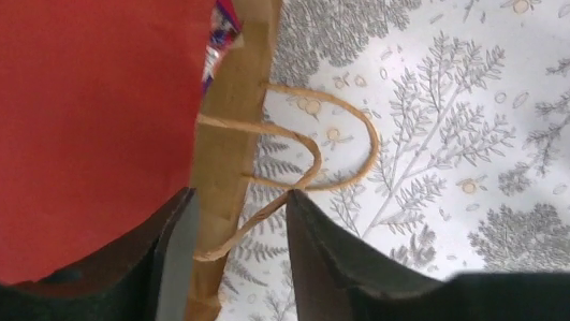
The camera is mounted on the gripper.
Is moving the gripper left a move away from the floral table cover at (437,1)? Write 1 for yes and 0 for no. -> 1
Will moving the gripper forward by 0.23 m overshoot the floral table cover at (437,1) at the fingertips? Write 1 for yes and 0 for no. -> 1
